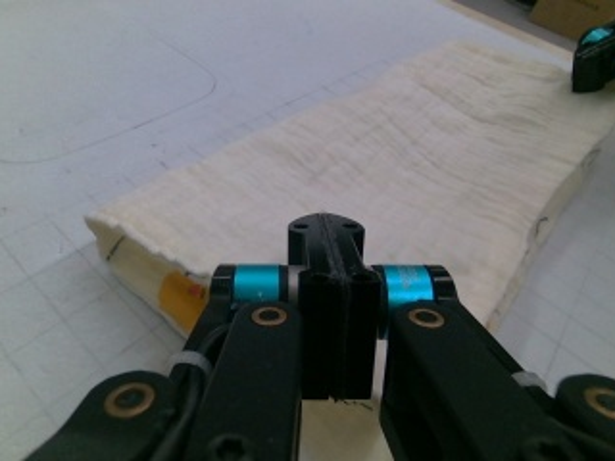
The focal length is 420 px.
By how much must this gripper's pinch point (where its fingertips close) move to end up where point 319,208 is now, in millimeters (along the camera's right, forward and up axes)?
(3, 74, 17)

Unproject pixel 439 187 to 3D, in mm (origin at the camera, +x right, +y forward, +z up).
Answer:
(66, 214, 22)

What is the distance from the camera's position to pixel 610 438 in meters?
0.051

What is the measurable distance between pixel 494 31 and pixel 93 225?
0.461m

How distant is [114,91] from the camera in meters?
0.239

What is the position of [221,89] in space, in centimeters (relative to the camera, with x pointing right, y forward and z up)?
(-5.5, 26.4, 9.0)

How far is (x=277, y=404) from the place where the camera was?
5.2 centimetres

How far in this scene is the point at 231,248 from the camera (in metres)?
0.159

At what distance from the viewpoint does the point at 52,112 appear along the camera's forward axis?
215 mm

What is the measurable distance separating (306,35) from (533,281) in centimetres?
25.6

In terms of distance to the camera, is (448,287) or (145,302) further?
(145,302)

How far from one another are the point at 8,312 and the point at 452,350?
0.148 metres

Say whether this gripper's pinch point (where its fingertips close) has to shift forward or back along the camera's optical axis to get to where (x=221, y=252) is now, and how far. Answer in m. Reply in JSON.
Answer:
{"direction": "forward", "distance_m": 0.039}

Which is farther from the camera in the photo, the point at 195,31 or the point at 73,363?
the point at 195,31

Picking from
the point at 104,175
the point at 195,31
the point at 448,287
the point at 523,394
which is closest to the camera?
the point at 523,394

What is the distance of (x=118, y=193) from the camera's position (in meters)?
0.187

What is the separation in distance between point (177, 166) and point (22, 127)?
8.2 cm

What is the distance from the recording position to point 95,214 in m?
0.151

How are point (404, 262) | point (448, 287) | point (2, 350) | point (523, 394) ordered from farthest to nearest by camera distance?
point (404, 262) > point (2, 350) > point (448, 287) > point (523, 394)

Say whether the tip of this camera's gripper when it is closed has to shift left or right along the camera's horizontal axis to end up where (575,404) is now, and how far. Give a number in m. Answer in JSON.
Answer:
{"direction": "right", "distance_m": 0.032}

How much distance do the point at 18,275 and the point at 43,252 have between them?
1.3cm

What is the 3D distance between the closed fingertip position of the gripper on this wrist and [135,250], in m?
0.072

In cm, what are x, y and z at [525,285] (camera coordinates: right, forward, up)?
(10.4, 20.5, -2.6)

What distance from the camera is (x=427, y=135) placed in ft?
0.796

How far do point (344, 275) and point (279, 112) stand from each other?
7.75 inches

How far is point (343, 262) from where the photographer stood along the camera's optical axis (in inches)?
3.43
